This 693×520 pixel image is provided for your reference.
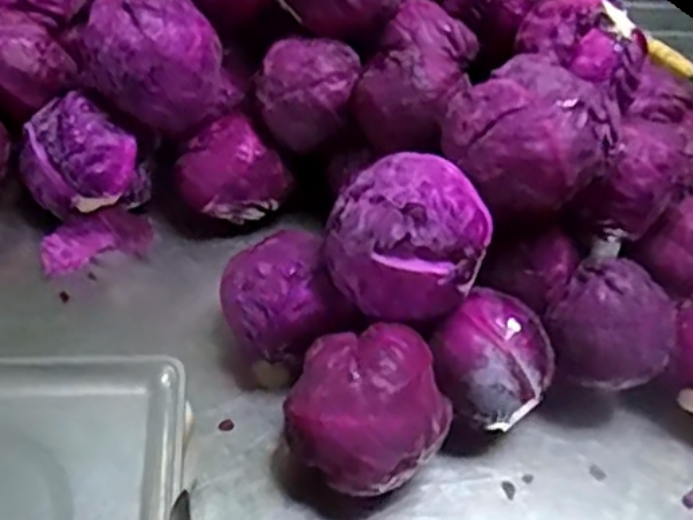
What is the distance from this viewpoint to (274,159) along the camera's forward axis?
753 mm

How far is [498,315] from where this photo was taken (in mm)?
601

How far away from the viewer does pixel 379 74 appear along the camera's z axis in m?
0.685

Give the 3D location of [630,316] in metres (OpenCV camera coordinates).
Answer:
(0.201, 0.040, 0.600)

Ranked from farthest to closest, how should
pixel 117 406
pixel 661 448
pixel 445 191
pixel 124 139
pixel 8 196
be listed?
1. pixel 8 196
2. pixel 124 139
3. pixel 661 448
4. pixel 445 191
5. pixel 117 406

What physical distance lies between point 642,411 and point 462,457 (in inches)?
6.33

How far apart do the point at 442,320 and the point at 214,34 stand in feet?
1.089

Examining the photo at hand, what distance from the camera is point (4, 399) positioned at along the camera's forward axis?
0.505 m

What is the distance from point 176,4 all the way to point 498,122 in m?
0.301

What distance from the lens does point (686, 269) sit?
0.698 m

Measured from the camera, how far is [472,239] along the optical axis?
1.873ft

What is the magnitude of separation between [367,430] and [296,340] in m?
0.104

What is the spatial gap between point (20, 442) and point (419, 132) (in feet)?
1.274

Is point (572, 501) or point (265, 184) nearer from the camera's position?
point (572, 501)

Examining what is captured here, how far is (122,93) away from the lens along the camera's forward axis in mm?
702

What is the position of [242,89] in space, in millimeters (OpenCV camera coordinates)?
(-100, -164, 803)

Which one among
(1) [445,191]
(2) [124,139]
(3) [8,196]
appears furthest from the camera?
(3) [8,196]

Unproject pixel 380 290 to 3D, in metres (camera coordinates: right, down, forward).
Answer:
(0.023, 0.021, 0.575)

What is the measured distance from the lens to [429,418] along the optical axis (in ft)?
1.839

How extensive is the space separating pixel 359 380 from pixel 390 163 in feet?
0.506

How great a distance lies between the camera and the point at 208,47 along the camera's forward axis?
0.724 metres

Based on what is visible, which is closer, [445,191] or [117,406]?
[117,406]
